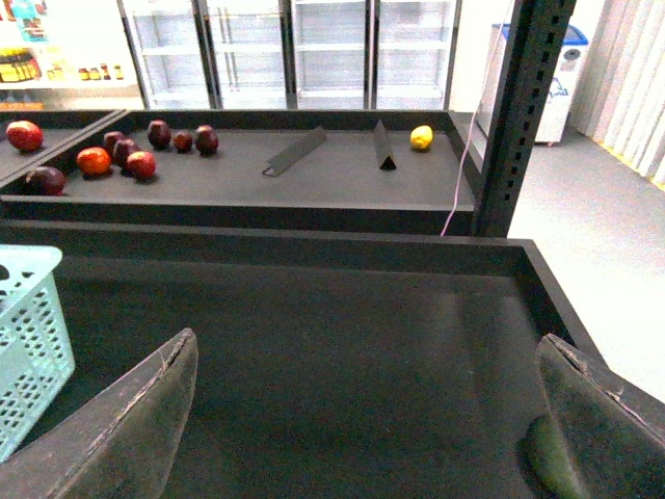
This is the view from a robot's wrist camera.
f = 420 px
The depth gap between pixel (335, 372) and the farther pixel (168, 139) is 0.765 meters.
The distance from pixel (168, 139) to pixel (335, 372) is 1.086 meters.
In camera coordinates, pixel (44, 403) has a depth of 0.519 meters.
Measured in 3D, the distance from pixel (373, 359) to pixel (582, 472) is 0.541 meters.
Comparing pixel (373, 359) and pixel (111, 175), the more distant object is pixel (111, 175).
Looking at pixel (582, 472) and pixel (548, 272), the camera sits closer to pixel (582, 472).
